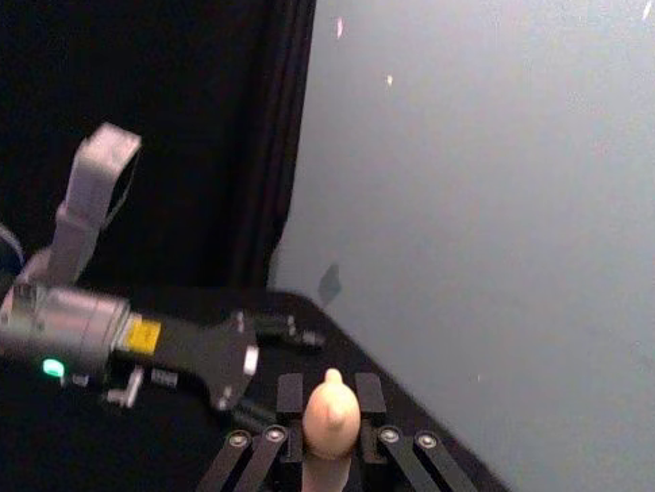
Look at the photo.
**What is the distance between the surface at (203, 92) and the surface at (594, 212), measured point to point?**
69.9 cm

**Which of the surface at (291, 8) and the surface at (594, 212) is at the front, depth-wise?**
The surface at (594, 212)

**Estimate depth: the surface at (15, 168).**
83.5 cm

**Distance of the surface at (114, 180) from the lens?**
27.0 cm

